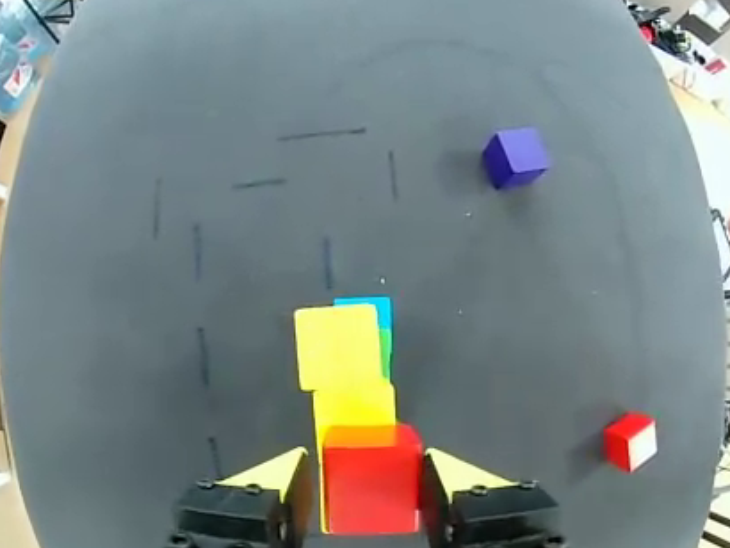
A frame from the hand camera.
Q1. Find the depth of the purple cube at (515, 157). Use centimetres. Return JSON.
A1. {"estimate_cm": 20.7}

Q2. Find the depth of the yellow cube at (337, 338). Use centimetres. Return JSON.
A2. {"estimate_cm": 13.7}

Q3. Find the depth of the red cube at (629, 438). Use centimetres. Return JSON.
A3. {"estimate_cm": 20.1}

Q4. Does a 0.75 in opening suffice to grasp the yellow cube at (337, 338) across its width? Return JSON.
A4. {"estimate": false}

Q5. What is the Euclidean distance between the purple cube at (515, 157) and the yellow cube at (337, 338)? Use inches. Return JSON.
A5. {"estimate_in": 6.5}

